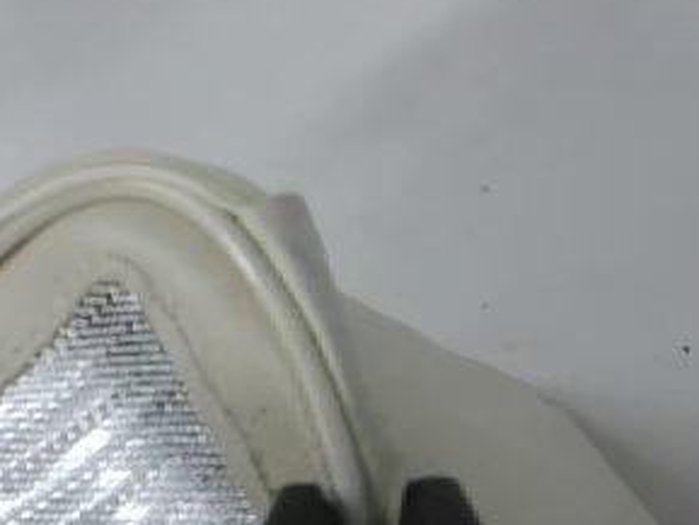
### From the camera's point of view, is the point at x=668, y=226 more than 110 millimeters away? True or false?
true

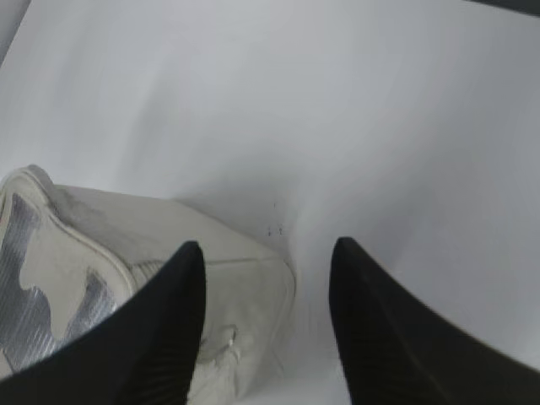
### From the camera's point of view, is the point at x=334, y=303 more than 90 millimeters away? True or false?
true

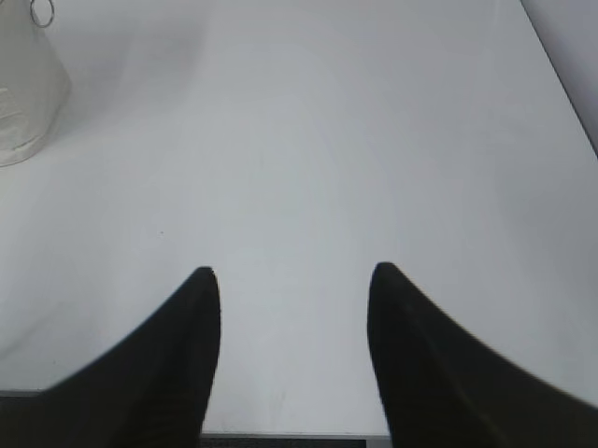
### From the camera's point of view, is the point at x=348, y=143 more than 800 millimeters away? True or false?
false

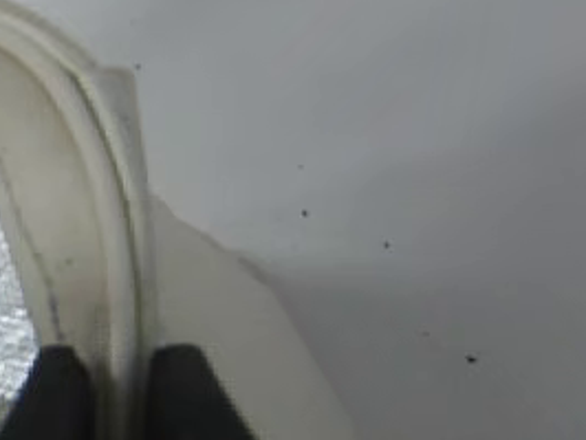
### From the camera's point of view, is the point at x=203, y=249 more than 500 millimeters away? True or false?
false

